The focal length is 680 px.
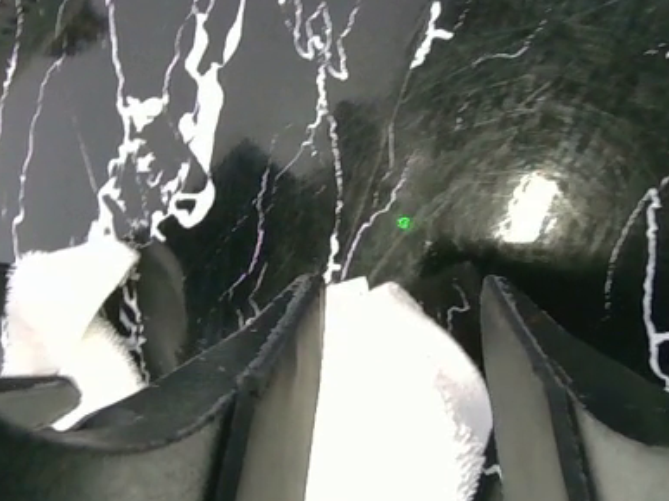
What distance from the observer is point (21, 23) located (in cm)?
27.5

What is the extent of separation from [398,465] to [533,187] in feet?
0.236

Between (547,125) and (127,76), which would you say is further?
(127,76)

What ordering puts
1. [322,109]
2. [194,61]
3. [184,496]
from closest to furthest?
[184,496] → [322,109] → [194,61]

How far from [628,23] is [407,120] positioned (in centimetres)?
5.6

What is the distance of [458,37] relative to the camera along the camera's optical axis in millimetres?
150

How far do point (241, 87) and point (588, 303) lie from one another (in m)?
0.116

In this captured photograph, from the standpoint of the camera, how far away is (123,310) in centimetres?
25.0

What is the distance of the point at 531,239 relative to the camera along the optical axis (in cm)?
14.4

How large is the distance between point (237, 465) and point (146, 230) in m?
0.171

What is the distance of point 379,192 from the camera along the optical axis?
0.557 ft

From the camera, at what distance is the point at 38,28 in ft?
0.878

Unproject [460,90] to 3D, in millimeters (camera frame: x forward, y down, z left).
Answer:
(151, -37, -29)

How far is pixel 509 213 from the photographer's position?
0.484 ft

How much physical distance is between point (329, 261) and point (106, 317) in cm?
11.1

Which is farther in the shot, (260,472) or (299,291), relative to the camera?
(299,291)

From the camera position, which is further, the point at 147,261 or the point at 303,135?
the point at 147,261

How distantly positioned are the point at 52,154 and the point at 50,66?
0.110 feet

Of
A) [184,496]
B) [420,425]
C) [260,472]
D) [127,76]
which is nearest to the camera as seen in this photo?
[184,496]

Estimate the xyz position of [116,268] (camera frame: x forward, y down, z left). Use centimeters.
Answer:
(23.7, 0.6, 7.2)

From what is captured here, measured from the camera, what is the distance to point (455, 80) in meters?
0.152

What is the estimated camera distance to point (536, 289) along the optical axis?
0.145 metres

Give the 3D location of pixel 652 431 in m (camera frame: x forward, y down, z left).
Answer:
(0.064, 0.018, -0.031)
